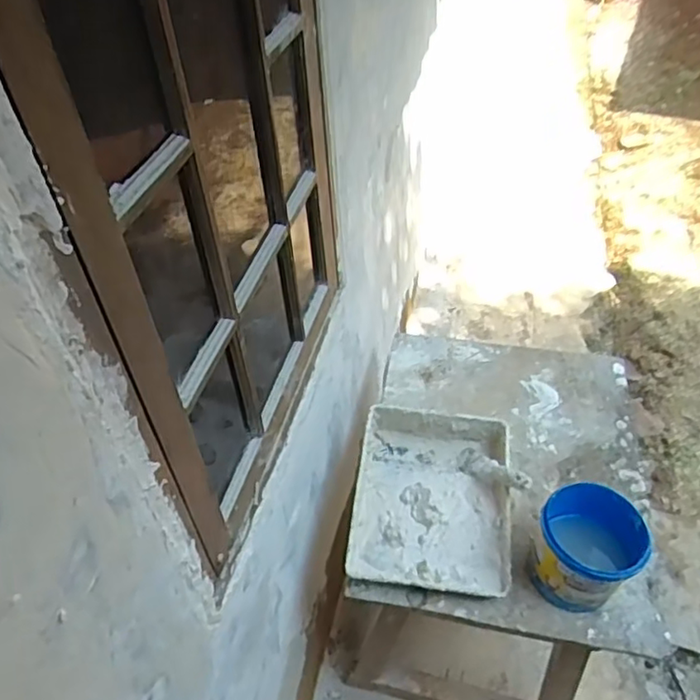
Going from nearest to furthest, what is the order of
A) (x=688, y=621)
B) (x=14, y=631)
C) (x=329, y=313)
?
(x=14, y=631), (x=329, y=313), (x=688, y=621)

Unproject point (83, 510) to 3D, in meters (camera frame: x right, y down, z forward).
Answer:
(-0.211, 0.127, 0.495)

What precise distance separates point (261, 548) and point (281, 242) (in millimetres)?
461

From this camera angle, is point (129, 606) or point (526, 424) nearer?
point (129, 606)

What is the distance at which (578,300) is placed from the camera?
2.535 metres

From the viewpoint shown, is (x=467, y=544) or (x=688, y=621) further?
(x=688, y=621)

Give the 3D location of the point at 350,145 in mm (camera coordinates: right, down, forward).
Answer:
(1, -389, 1187)

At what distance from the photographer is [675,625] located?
1684 millimetres

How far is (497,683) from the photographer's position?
1.456m

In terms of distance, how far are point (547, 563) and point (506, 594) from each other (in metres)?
0.084

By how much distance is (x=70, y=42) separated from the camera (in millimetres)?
464

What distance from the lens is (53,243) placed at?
1.413 ft

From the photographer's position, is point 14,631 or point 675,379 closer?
point 14,631

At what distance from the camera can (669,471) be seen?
2.095 m

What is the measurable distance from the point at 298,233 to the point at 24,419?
782 mm

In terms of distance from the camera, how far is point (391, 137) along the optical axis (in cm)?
158.9

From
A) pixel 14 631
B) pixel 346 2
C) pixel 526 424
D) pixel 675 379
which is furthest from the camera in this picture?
pixel 675 379

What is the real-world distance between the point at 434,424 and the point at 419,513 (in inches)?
7.77

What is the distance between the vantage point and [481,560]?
1097 mm

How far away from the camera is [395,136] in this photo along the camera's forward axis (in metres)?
1.624

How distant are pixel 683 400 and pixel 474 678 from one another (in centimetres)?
137.6

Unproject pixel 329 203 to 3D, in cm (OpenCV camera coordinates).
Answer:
(-3.6, -26.1, 111.2)

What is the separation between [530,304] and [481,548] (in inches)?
62.08
